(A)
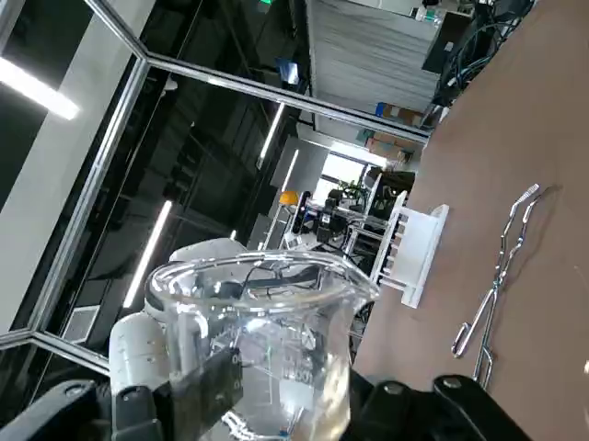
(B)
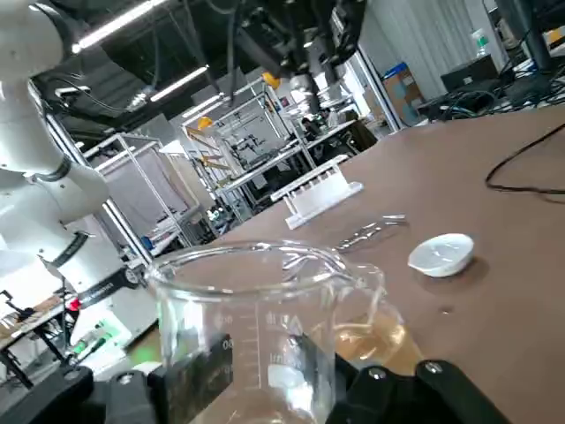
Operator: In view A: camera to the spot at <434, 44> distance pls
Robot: Approximately 112.0 centimetres
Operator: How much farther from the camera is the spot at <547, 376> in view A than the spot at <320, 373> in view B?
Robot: 16.0 centimetres
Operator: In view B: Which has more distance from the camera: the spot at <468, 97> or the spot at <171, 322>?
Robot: The spot at <468, 97>
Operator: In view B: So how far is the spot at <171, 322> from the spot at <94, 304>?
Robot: Approximately 70.7 centimetres
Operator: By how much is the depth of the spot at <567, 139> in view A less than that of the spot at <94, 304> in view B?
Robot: 33.9 centimetres
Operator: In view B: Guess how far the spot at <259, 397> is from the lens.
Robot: Approximately 11.9 centimetres
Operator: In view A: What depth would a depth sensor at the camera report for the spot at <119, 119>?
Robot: Approximately 135.3 centimetres
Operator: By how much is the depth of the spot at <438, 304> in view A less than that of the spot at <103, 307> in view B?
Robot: 11.6 centimetres
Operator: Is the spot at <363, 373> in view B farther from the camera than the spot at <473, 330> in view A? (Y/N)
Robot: N
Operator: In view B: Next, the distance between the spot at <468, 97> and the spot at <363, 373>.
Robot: Approximately 108.3 centimetres
